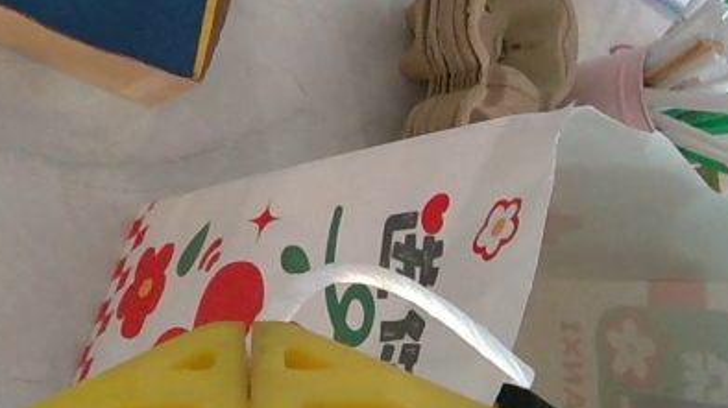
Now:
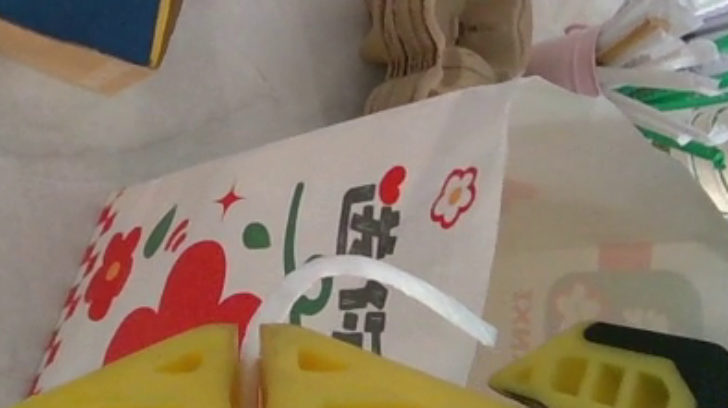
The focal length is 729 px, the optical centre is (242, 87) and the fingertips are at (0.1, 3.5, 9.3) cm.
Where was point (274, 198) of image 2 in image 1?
[312, 220]
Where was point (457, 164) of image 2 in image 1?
[502, 195]
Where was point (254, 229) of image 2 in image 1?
[292, 252]
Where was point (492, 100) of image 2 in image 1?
[540, 130]
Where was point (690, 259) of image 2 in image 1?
out of view
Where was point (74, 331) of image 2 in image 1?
[107, 347]
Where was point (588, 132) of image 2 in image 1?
[640, 167]
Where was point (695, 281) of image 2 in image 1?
out of view
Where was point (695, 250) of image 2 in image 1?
out of view
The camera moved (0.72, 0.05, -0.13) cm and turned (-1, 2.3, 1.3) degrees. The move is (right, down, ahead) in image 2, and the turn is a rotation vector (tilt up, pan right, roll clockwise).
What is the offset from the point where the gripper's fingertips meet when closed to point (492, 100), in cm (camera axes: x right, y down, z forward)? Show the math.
Same point in image 1: (540, 130)
Lens distortion: too large to triangulate
Depth by eye ≈ 18.5 cm
Right of the camera = (x - centre x) · depth / focal length = (492 - 242) · 18.5 / 729 = 6.3 cm
Down from the camera = (y - centre y) · depth / focal length = (100 - 87) · 18.5 / 729 = 0.3 cm
Offset = (right, down, depth) - fingertips = (6.3, 0.3, 18.5) - (0.1, 3.5, 9.3) = (6.2, -3.2, 9.2) cm
Would the fingertips close on that exact spot? no
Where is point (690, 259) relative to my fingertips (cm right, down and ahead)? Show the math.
Same point in image 1: out of view, so can't triangulate
Depth by eye ≈ 24.3 cm
Right of the camera ≈ 15.1 cm
Down from the camera ≈ 5.8 cm
Offset = (right, down, depth) - fingertips = (15.1, 5.8, 24.3) - (0.1, 3.5, 9.3) = (15.0, 2.3, 15.0) cm
Would the fingertips close on that exact spot? no
